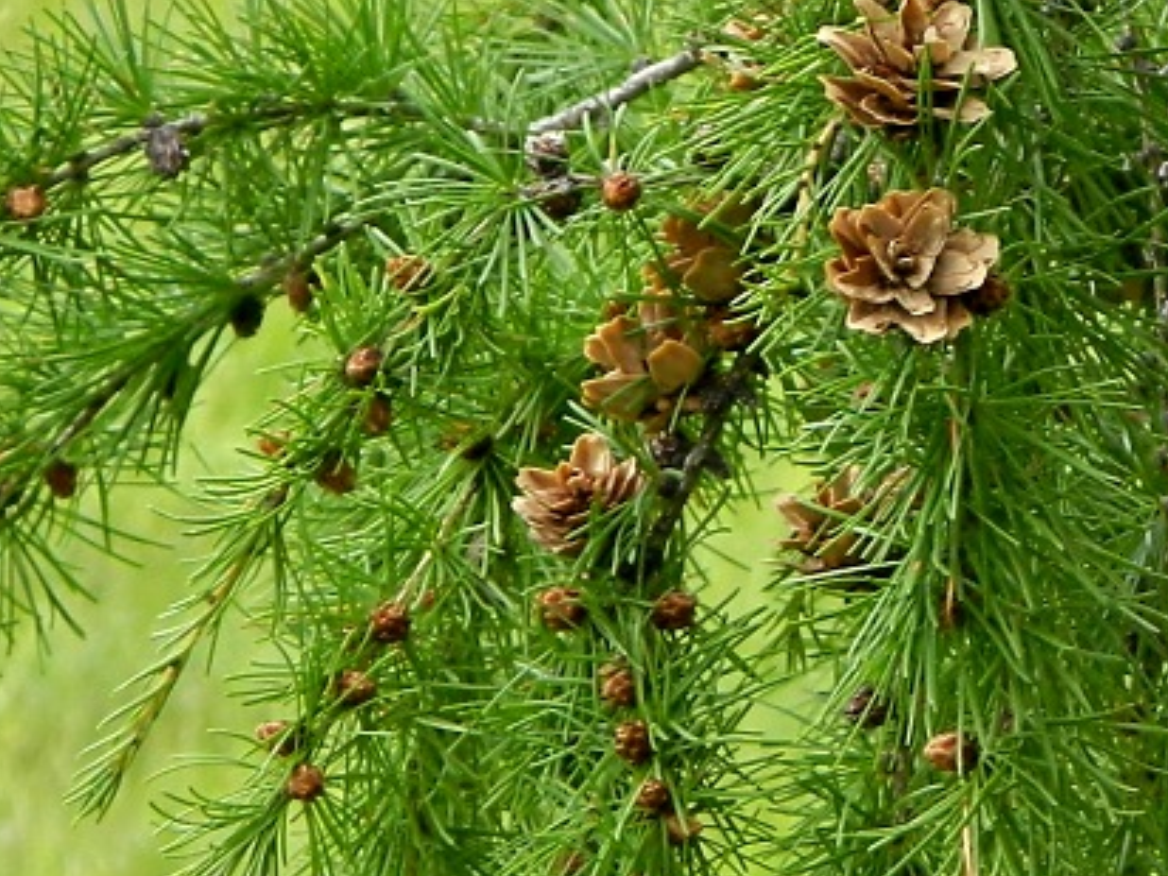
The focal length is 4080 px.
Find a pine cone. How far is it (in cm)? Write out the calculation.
Location: (911, 66)
Edges: (826, 80), (1016, 63)
Apparent span = √((1016 - 826)² + (80 - 63)²) = 191 px
Actual span ≈ 2.6 cm
Distance = focal length · actual span / apparent span = 4080 · 2.6 / 191 = 55.5 cm
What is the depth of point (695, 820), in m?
0.623
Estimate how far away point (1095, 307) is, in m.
0.607
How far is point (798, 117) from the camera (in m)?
0.590
